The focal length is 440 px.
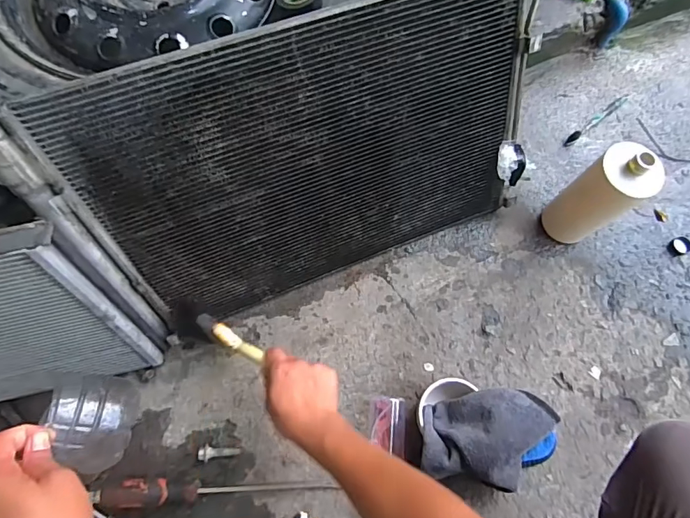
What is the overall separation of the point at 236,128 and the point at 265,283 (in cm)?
25.9

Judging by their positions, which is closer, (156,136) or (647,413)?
(156,136)

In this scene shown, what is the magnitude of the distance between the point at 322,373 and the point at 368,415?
0.14 meters

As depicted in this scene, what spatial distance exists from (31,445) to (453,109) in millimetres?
545

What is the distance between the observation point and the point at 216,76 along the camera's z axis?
17.14 inches

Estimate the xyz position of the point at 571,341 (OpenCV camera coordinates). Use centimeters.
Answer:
(35.0, 12.6, 67.0)

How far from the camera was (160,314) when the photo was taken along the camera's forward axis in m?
0.63

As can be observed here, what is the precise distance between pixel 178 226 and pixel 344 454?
0.32 meters

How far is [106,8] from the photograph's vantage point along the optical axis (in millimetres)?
534

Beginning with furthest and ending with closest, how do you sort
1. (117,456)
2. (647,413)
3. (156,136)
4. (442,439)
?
(647,413) → (442,439) → (156,136) → (117,456)

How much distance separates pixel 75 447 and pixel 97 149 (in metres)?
0.27

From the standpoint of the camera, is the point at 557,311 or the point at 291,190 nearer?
the point at 291,190

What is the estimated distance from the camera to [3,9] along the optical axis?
54.4 cm

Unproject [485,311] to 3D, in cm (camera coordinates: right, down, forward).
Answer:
(22.3, 8.0, 68.8)

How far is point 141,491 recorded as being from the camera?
0.58 metres

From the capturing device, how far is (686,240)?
2.359 feet

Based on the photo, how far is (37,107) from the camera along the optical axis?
1.341ft

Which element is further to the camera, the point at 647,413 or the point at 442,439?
the point at 647,413

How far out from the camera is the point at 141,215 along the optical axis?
0.52 metres

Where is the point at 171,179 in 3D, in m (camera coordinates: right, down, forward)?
(-0.192, -0.089, 0.498)

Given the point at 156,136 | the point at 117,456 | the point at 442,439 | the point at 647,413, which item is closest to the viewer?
the point at 117,456

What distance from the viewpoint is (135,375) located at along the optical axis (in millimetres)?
659

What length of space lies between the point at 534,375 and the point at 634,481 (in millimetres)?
304
